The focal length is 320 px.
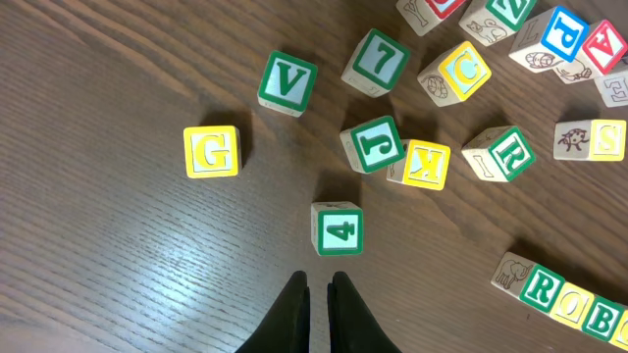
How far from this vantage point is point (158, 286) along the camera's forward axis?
0.221 meters

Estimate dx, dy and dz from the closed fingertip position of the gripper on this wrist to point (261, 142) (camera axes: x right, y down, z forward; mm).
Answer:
(-37, -58, 129)

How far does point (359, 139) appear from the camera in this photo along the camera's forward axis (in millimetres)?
203

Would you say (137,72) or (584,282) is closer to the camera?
(137,72)

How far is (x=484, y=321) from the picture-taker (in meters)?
0.263

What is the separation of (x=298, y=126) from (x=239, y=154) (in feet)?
0.158

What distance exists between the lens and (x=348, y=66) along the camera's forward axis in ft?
0.705

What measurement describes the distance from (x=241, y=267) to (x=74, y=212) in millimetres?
116

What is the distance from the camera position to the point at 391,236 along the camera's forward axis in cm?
24.4

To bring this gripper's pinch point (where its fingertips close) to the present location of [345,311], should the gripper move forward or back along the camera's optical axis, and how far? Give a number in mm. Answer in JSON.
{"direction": "back", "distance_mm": 26}

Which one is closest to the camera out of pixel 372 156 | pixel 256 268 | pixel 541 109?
pixel 372 156

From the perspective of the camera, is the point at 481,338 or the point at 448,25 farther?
the point at 481,338

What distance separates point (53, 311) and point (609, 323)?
40.6 centimetres

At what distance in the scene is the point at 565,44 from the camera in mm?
220

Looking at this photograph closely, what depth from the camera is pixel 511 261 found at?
0.830ft

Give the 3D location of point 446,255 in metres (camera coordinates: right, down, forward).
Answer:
(0.104, 0.063, 0.253)

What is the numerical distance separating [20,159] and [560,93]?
0.397 meters

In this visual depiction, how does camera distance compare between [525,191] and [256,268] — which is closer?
[256,268]

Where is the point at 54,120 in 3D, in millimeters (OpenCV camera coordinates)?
(-168, -37, 203)

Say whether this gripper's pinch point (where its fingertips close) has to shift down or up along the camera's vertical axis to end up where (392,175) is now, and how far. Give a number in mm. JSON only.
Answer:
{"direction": "up", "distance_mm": 35}

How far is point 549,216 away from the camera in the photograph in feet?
0.867

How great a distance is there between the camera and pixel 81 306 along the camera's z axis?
214 millimetres

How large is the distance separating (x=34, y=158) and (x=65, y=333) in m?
0.120

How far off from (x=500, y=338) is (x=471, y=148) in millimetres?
167

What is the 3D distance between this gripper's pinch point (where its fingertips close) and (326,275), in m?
0.150

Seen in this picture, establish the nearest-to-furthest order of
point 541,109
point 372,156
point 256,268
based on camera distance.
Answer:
point 372,156 → point 256,268 → point 541,109

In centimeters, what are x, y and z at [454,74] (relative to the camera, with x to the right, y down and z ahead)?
(9.2, -6.8, 21.0)
